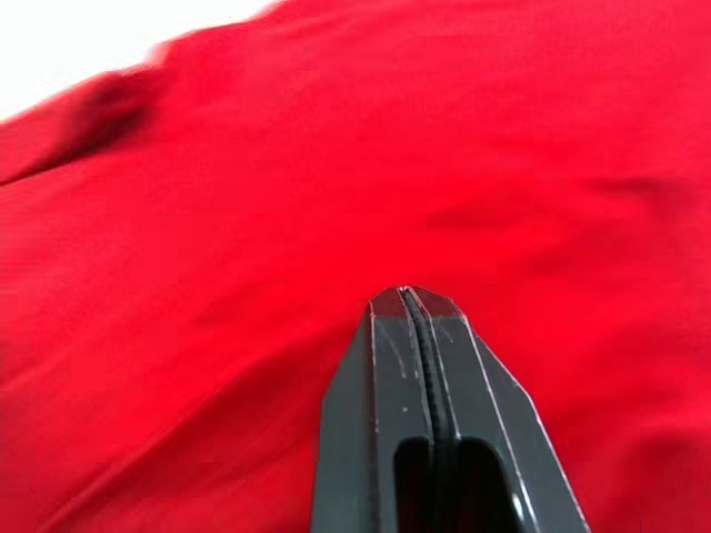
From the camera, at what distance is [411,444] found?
0.06 metres

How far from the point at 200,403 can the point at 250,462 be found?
0.02 meters

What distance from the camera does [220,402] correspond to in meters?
0.09

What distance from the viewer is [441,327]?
0.240 ft

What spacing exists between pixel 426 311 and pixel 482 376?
0.63 inches

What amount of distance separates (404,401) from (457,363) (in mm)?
11

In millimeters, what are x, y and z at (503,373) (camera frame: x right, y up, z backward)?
(23, -16, -67)

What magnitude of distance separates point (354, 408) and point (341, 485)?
1.1cm

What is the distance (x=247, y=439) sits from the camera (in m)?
0.09

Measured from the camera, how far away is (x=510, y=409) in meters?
0.06

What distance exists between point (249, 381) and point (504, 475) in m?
0.05

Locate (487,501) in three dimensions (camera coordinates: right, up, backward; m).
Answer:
(0.017, -0.030, -0.056)

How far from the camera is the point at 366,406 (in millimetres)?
61

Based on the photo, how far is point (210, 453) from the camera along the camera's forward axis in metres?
0.08

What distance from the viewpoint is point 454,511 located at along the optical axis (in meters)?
0.06

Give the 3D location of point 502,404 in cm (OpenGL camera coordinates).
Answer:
(2.1, -2.0, -6.2)

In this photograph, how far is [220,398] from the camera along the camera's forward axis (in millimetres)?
89
